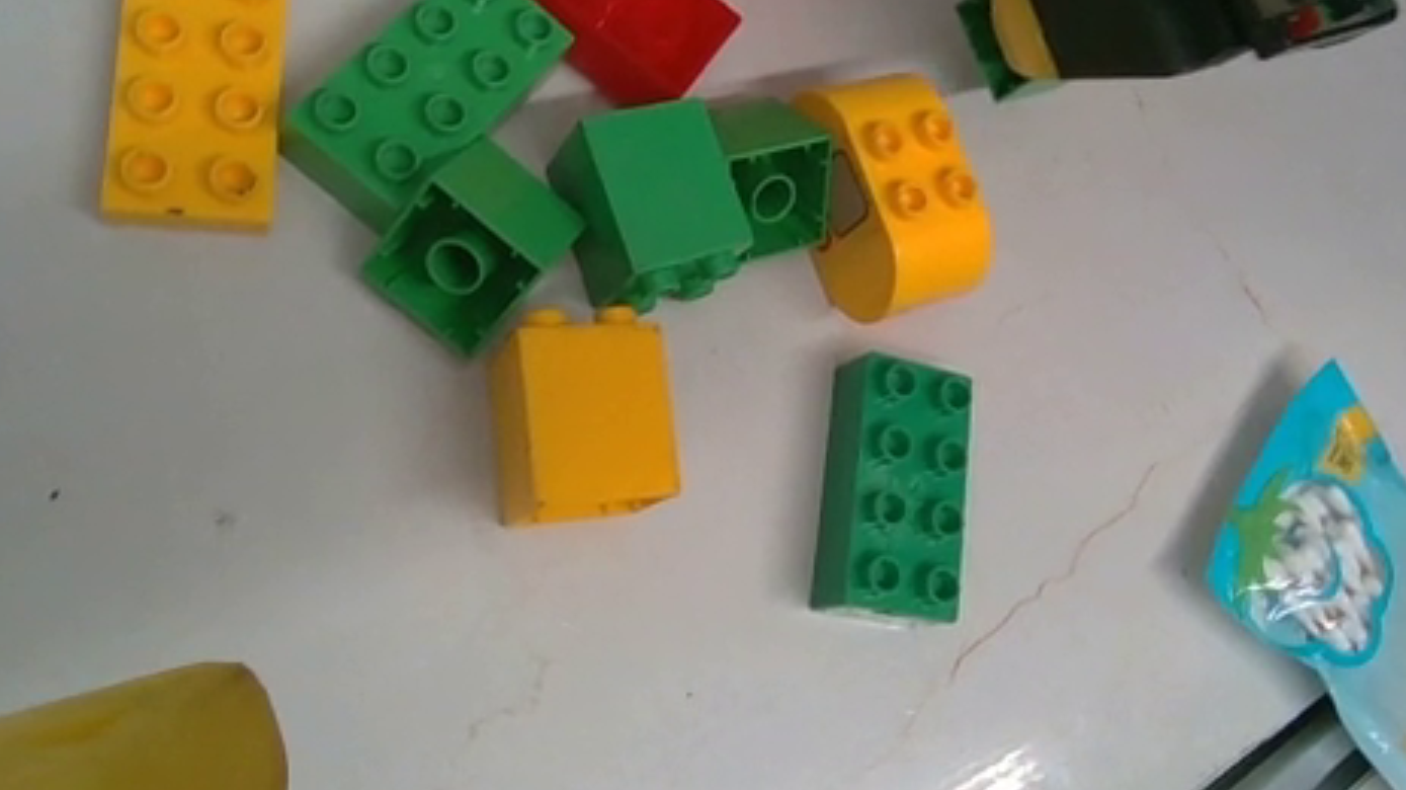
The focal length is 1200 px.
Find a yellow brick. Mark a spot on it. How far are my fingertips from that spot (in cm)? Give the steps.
Where the fingertips would meet: at (871, 722), depth ≈ 9.4 cm
Yellow brick: at (906, 241), depth ≈ 29.5 cm
Ahead = object depth - fingertip depth = 29.5 - 9.4 = 20.1 cm
Right of the fingertips ≈ 1.2 cm
Down from the fingertips ≈ -4.4 cm
Total distance = sqrt(ahead^2 + right^2 + down^2) = sqrt(20.1^2 + 1.2^2 + (-4.4)^2) = 20.6 cm
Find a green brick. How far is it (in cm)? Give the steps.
Location: (463, 59)
Edges: (376, 40), (471, 142)
Size in the image = sqrt((471 - 376)^2 + (142 - 40)^2) = 139 px
Real size ≈ 3.0 cm
Distance from the camera = focal length * real size / size in the image = 1200 * 3.0 / 139 = 25.9 cm
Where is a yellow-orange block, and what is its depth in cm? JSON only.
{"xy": [198, 50], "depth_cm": 25.5}
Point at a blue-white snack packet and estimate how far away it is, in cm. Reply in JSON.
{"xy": [1340, 566], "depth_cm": 36.3}
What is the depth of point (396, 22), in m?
0.268
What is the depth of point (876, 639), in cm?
30.2
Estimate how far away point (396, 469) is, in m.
0.260
